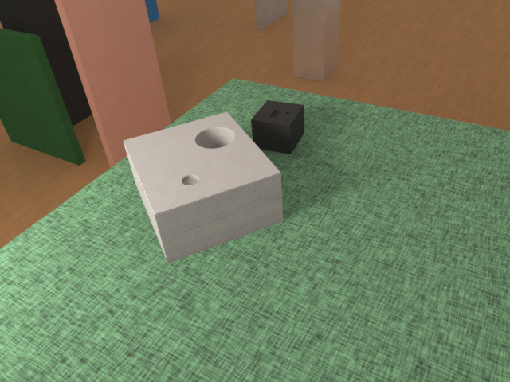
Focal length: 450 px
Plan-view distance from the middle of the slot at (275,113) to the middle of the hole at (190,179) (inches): 8 inches
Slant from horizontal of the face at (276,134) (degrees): 90°
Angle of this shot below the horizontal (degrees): 38°
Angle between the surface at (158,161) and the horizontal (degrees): 0°
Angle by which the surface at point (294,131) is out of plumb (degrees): 0°
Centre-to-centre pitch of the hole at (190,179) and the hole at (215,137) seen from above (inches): 3 inches
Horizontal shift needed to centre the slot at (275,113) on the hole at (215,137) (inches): 5 inches
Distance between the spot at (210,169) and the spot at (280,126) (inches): 6 inches
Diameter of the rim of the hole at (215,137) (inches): 2 inches
